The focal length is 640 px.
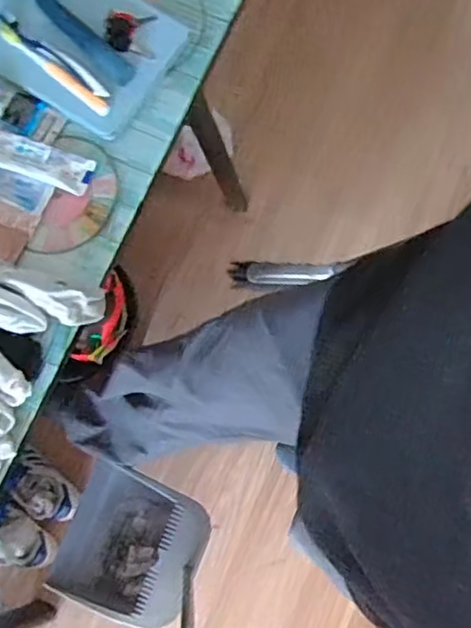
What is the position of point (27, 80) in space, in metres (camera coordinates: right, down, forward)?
(-0.270, -0.304, 0.833)

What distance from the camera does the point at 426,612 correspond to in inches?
14.78

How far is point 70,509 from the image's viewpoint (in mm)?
1400

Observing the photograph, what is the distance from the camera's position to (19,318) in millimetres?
755

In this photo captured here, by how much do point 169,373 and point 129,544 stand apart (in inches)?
20.85

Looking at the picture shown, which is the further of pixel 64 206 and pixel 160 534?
pixel 160 534

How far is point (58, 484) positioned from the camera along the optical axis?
1385 millimetres

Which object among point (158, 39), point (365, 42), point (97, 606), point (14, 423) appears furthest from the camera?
point (365, 42)

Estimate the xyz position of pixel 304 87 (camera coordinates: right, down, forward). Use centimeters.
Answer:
(21.5, -70.8, 196.8)

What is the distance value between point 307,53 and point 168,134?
4.105 ft

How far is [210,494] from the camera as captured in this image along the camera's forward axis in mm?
1492

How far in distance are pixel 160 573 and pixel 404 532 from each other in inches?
34.55

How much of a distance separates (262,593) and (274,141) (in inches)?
52.09

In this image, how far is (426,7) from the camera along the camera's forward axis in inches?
71.95

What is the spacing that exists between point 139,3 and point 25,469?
969 mm

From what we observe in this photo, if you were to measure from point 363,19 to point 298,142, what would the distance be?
15.95 inches

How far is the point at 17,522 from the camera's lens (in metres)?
1.350

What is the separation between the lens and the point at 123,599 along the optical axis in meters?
1.171

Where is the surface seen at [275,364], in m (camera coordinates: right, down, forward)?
(0.041, 0.053, 0.659)

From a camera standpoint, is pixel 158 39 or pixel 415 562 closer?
pixel 415 562

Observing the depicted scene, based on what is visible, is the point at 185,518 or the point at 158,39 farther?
the point at 185,518

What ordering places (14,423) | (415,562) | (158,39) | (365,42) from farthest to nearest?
1. (365,42)
2. (158,39)
3. (14,423)
4. (415,562)

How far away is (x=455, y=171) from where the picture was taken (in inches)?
81.06
